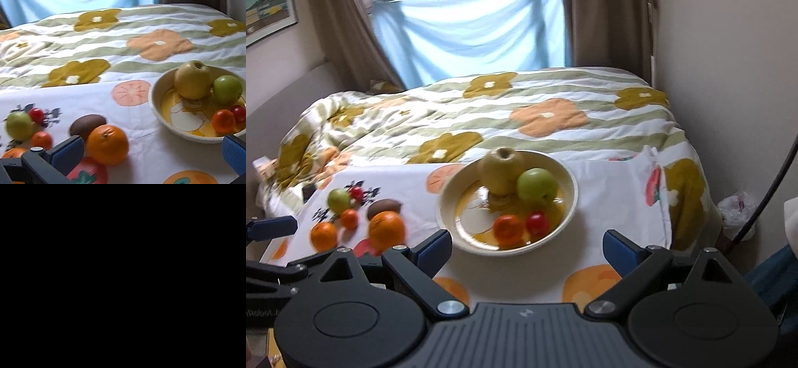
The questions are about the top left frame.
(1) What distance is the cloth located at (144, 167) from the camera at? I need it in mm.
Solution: 314 mm.
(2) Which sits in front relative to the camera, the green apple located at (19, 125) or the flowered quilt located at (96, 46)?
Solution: The green apple.
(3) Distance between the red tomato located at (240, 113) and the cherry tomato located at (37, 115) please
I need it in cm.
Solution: 35.7 cm.
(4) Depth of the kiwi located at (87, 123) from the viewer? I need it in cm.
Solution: 33.7 cm.
